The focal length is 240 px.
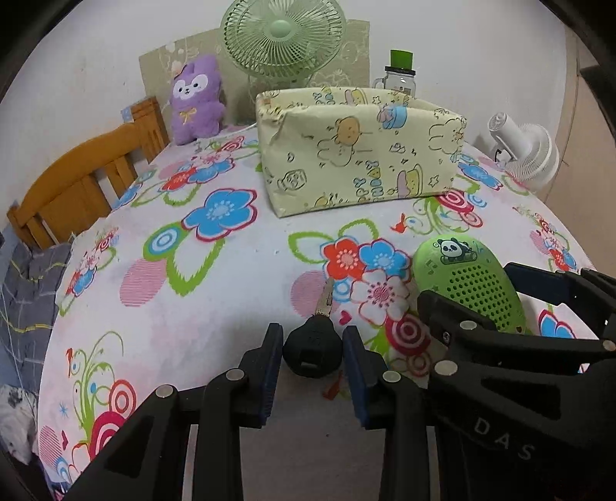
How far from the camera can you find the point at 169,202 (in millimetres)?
258

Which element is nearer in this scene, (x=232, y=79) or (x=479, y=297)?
(x=479, y=297)

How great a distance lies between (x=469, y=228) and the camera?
0.196m

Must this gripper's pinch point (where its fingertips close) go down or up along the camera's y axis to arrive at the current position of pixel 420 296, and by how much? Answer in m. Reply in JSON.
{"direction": "up", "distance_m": 0.020}

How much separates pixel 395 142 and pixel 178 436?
0.746 ft

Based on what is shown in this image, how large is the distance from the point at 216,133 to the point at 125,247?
1.202ft

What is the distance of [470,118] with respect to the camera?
1.836 ft

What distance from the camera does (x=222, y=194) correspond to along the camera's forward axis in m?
0.251

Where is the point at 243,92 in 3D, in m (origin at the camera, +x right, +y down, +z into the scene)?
(-0.168, -0.445, 0.455)

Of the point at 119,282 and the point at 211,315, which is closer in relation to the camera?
the point at 211,315

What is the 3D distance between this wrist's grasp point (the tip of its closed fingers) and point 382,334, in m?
0.044

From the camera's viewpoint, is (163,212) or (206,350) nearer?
(206,350)

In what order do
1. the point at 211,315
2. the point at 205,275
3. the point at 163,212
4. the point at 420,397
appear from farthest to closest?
the point at 163,212 → the point at 205,275 → the point at 211,315 → the point at 420,397

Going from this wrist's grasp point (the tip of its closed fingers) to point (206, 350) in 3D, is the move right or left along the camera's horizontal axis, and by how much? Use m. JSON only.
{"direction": "left", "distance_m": 0.065}

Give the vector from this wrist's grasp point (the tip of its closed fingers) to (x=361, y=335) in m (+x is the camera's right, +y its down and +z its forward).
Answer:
(0.031, 0.004, 0.006)

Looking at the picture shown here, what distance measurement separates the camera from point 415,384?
67 millimetres

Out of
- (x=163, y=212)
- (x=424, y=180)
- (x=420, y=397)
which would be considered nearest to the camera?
(x=420, y=397)

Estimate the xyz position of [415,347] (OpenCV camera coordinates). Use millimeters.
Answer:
(63, 47, 128)

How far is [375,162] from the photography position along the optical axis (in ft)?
0.600

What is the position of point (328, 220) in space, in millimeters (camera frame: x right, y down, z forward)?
(16, -44, 207)

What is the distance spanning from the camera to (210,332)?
0.466ft

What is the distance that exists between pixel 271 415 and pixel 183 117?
0.561 meters

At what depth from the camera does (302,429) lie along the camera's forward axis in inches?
4.05

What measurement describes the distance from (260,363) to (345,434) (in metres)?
0.063

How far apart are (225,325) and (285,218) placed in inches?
4.41

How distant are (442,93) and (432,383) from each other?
82.0 cm

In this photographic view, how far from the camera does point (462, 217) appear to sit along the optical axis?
0.207 m
